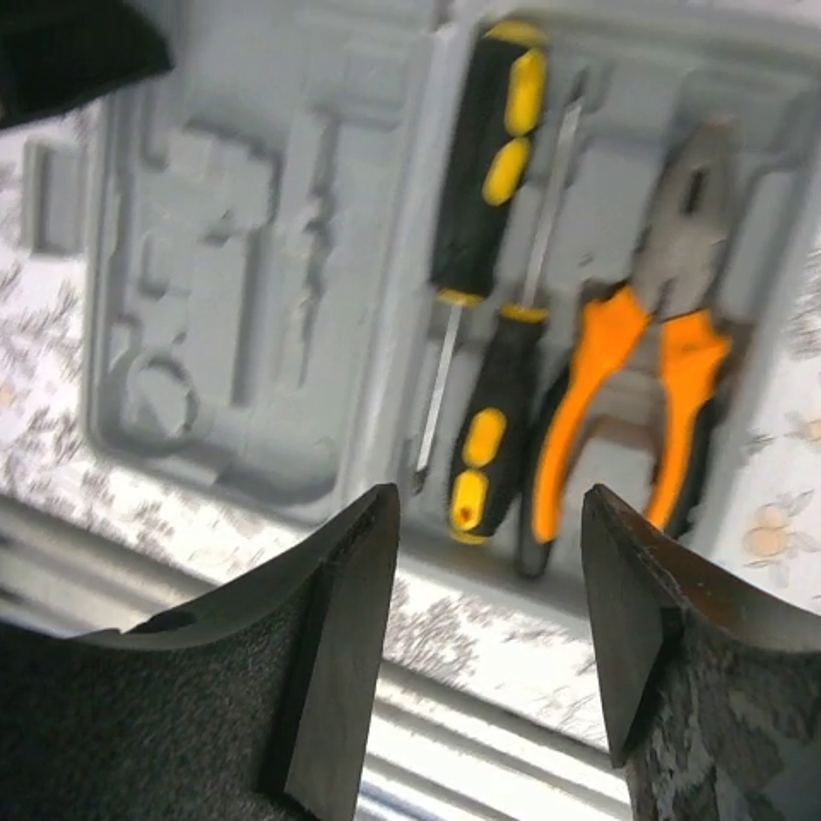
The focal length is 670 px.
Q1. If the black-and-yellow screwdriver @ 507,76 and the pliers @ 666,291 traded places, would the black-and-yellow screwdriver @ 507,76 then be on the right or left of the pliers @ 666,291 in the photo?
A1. Right.

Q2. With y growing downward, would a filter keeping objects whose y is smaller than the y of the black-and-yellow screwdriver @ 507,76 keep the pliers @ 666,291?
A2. No.

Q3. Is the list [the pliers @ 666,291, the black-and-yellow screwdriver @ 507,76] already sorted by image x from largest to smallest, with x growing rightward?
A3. Yes.

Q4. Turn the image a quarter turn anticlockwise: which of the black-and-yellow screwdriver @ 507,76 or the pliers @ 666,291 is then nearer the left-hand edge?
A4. The black-and-yellow screwdriver.

